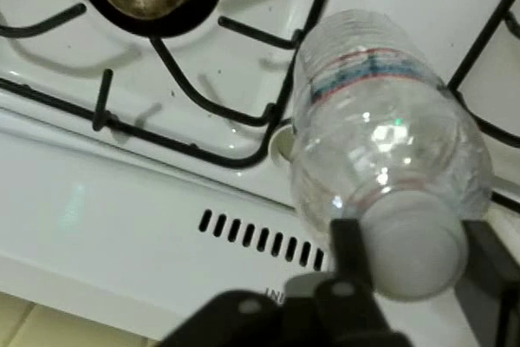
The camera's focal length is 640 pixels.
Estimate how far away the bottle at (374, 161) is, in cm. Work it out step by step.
Actual size ~ 5.8 cm
Endpoints: (301, 219), (454, 100)
Size in pixels = sqrt((454 - 301)**2 + (219 - 100)**2) = 194 px
Depth = focal length * actual size / size in pixels = 640 * 5.8 / 194 = 19.1 cm
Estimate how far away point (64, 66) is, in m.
0.458
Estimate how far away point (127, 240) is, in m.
0.428
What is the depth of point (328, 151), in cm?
18.6
